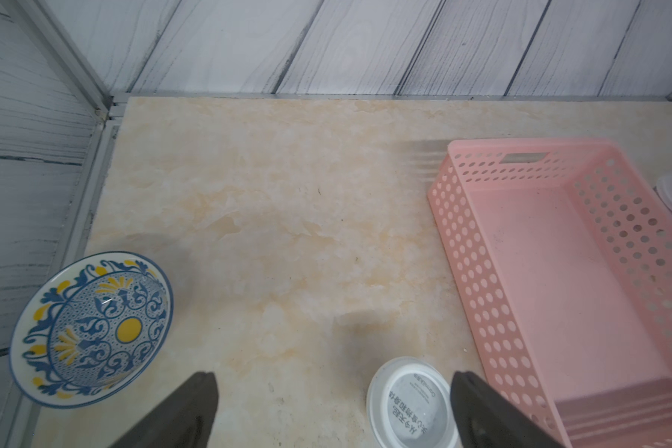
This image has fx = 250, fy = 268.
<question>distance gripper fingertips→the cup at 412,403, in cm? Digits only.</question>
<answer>14.7</answer>
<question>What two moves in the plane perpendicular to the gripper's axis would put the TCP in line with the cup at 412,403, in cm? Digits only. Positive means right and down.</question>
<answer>[6.9, 11.5]</answer>
